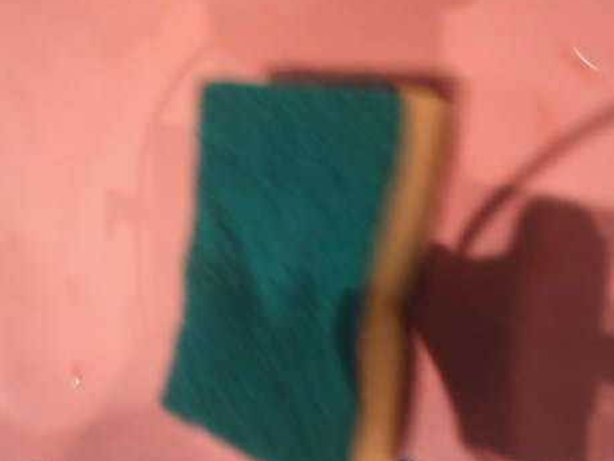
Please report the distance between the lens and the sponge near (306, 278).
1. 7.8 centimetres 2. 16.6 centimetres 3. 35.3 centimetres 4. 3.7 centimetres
2. 16.6 centimetres
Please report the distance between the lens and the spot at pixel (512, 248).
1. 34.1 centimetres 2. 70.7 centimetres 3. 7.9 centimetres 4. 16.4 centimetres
4. 16.4 centimetres
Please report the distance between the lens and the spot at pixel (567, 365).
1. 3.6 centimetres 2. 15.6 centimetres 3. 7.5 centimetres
2. 15.6 centimetres
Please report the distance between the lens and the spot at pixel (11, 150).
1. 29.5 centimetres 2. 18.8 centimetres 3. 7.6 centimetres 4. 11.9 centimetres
1. 29.5 centimetres
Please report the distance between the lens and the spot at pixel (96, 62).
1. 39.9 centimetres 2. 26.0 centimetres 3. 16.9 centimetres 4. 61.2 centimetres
2. 26.0 centimetres
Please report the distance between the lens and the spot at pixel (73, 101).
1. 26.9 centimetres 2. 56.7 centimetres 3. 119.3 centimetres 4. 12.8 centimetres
1. 26.9 centimetres
